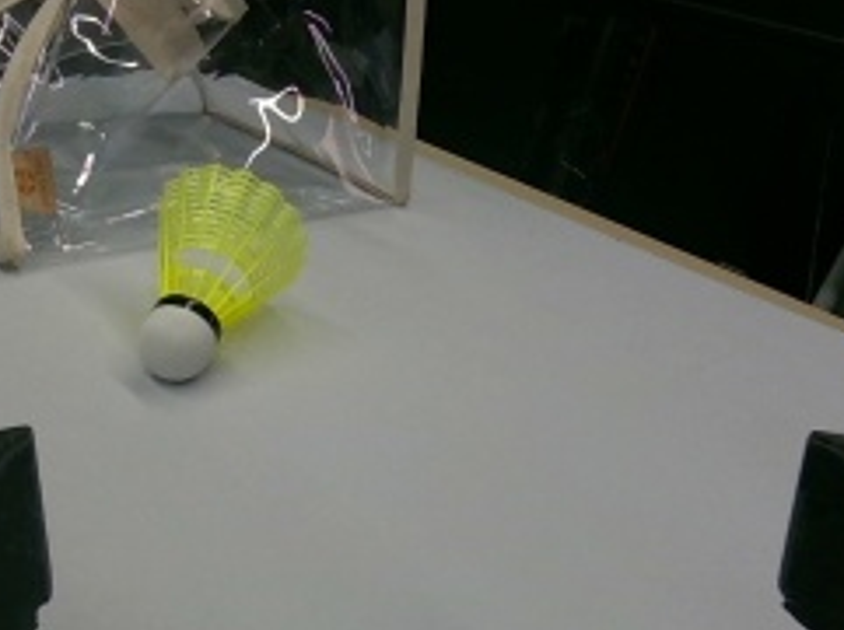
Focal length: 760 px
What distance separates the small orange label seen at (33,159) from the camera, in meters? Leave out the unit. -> 0.340
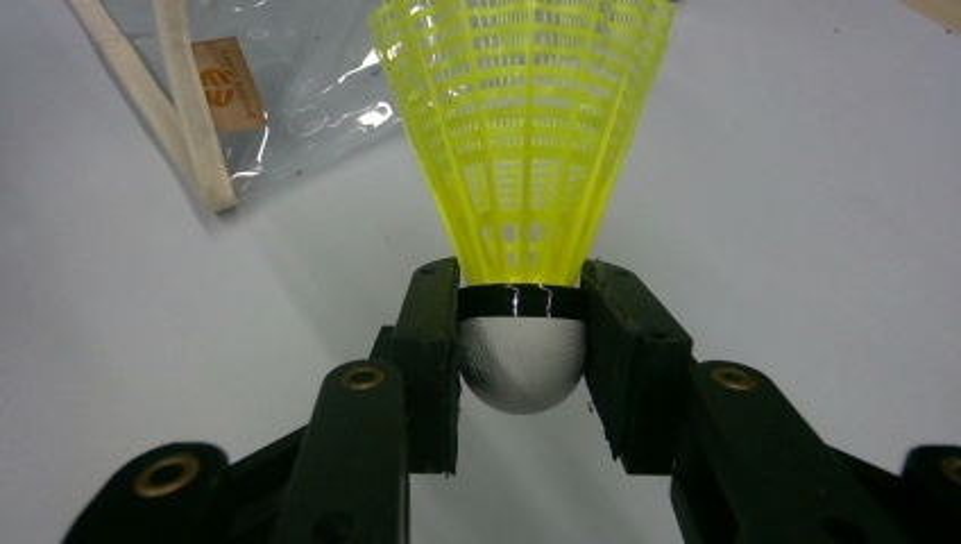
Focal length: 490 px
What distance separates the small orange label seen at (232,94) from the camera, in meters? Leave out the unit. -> 0.175
